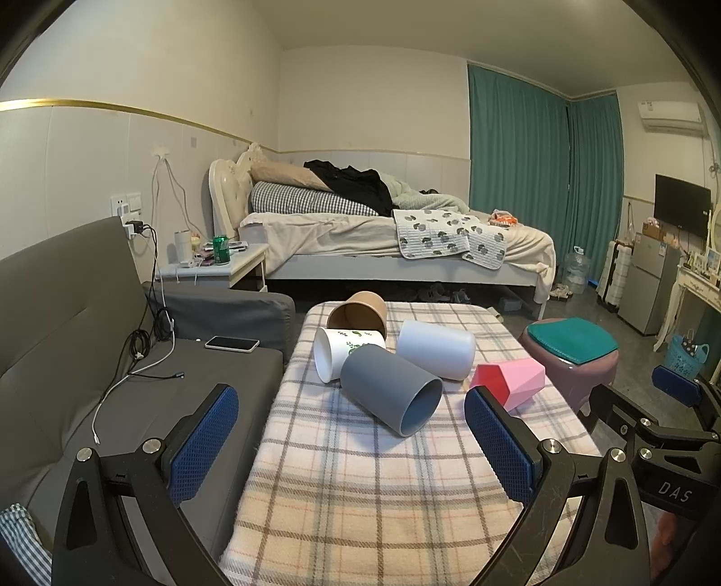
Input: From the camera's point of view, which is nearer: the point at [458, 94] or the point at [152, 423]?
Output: point at [152, 423]
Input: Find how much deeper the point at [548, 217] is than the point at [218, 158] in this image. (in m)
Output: 1.36
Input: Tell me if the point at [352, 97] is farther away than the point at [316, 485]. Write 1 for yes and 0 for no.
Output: 1
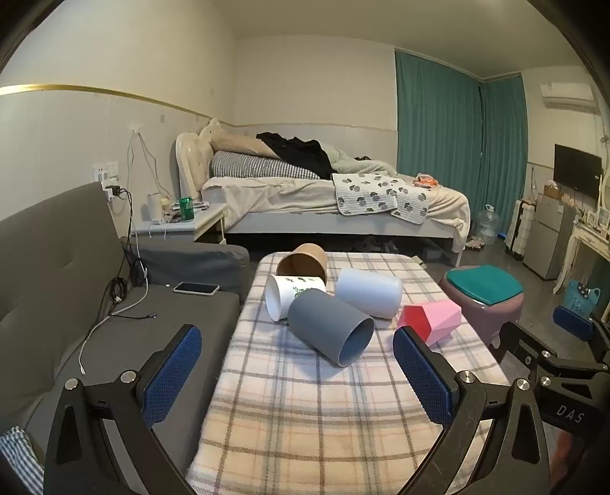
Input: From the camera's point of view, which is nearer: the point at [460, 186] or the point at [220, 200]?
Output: point at [220, 200]
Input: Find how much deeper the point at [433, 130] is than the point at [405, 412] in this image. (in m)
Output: 2.28
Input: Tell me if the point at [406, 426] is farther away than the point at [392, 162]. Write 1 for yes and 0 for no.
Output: 0
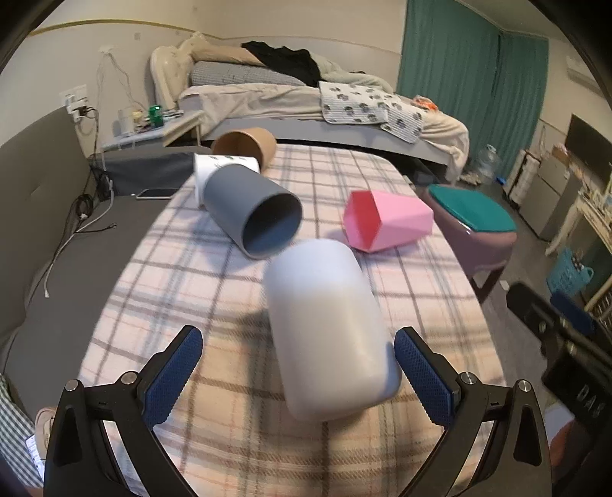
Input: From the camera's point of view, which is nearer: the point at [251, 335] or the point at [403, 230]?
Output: point at [251, 335]
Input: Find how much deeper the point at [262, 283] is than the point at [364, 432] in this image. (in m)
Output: 0.09
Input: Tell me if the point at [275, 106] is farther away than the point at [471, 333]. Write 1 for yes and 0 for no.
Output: 1
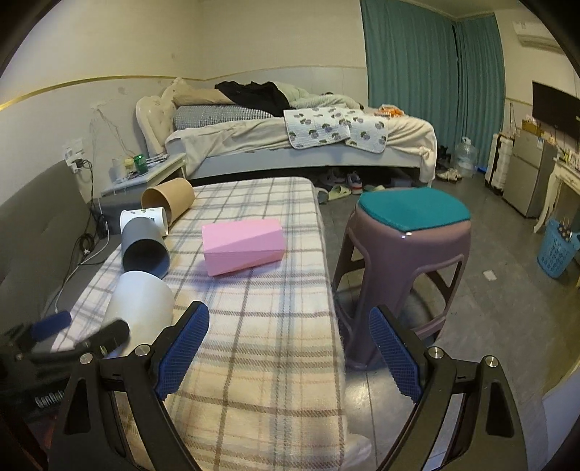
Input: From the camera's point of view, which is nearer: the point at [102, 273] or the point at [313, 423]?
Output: point at [313, 423]
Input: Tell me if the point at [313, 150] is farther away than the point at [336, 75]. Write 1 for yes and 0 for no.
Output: 0
